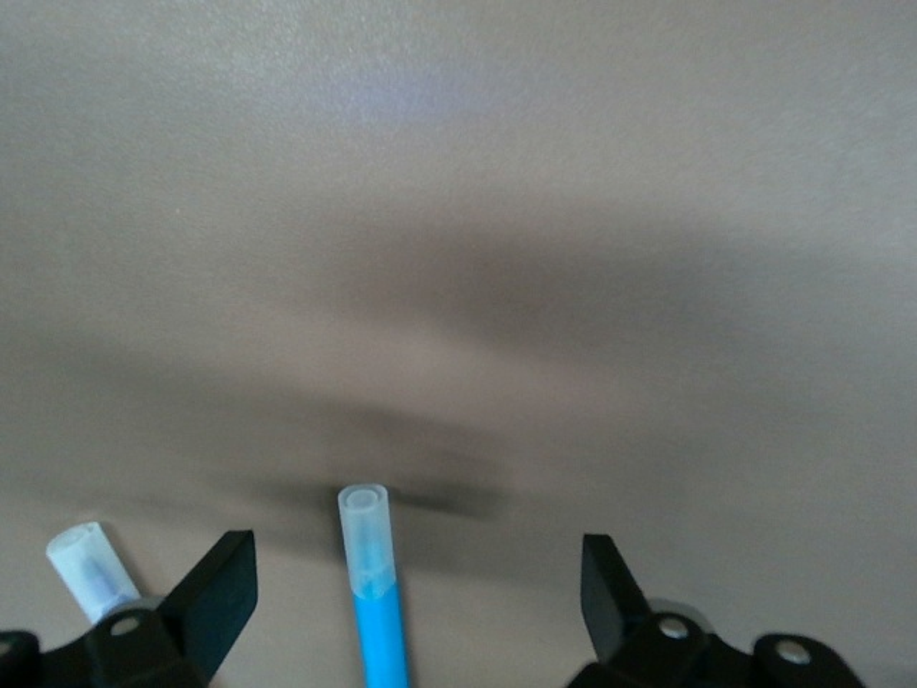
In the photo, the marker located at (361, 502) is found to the left of the gripper.
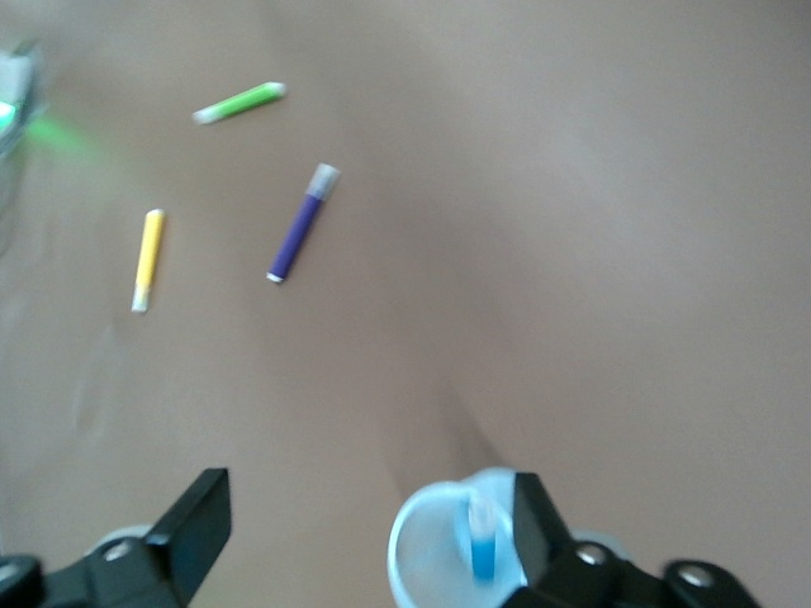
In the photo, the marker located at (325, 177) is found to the left of the gripper.
